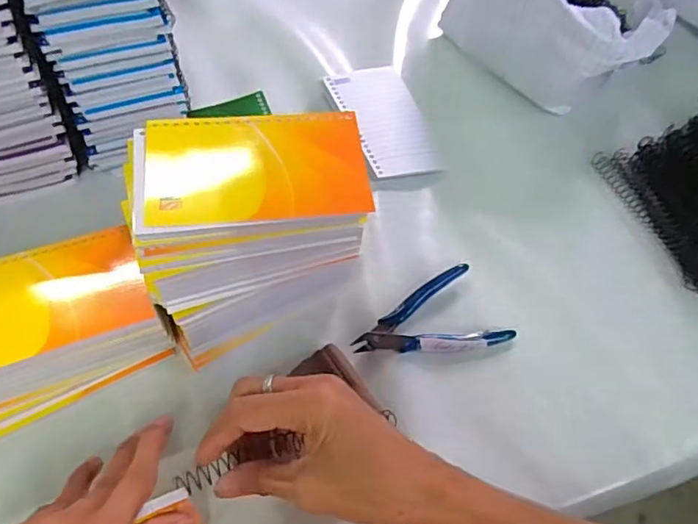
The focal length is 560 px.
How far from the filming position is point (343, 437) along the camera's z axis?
266 millimetres

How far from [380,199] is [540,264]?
0.149 meters

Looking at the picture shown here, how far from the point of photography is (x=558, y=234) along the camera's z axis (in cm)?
52.3

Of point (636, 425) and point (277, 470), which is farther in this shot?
point (636, 425)

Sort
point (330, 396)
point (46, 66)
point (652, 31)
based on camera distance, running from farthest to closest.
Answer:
point (652, 31), point (46, 66), point (330, 396)

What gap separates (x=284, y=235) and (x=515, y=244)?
0.854 ft

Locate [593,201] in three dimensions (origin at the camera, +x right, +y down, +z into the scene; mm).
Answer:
(223, -54, 543)

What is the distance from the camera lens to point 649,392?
444 millimetres

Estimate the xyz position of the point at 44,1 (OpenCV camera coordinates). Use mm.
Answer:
(-203, -172, 371)

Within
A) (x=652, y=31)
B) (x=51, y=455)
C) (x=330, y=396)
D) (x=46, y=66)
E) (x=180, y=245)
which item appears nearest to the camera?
(x=330, y=396)

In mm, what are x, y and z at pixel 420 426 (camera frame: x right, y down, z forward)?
(50, 118, 398)

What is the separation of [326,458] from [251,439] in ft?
0.210

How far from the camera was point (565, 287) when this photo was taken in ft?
1.612

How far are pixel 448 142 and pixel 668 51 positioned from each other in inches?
11.31

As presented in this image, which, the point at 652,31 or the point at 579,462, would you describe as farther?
the point at 652,31

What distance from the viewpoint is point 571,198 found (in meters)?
0.546

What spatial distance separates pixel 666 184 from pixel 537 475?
0.300 m

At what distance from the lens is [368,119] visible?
1.760 feet

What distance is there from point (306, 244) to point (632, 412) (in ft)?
0.919

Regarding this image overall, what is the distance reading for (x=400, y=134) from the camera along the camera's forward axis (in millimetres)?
534

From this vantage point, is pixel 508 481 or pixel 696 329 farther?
pixel 696 329

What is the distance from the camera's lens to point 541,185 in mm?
557

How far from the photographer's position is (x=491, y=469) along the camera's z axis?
0.384 meters
